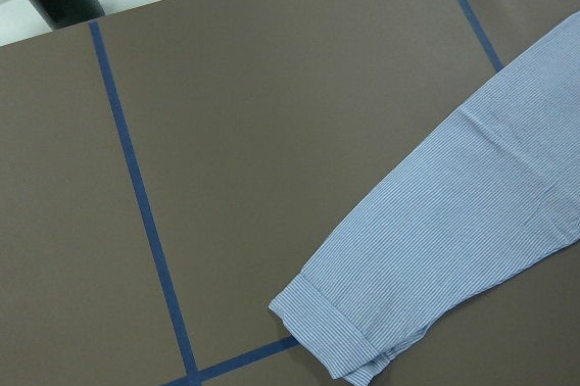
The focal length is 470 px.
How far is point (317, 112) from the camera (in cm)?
49.9
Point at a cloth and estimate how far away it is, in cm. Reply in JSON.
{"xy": [545, 152], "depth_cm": 49.4}
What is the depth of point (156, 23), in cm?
52.1
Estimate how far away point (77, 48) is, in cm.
51.0
